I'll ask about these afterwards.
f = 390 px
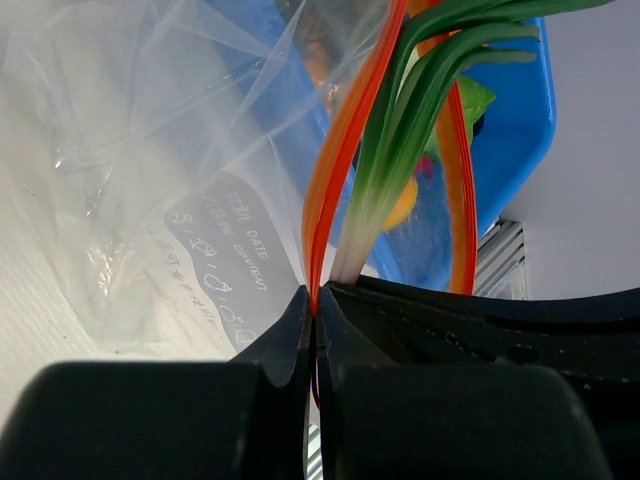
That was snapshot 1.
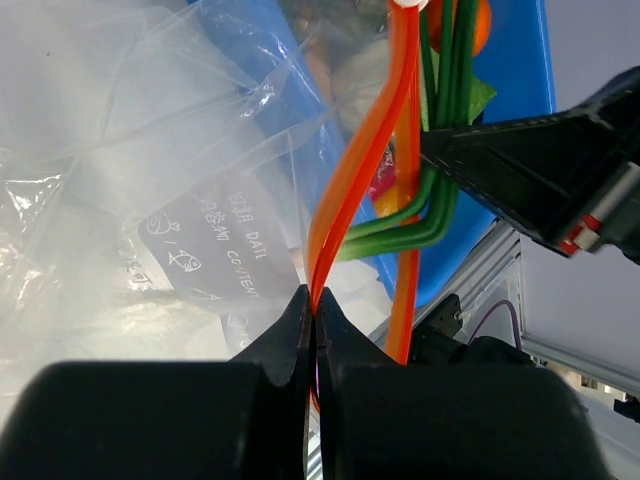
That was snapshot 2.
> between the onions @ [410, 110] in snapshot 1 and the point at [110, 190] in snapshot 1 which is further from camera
The point at [110, 190] in snapshot 1
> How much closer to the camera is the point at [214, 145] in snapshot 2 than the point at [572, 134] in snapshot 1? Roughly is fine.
24 centimeters
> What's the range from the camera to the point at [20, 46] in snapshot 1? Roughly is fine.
24 centimeters
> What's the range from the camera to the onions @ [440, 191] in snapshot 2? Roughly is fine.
21 centimeters
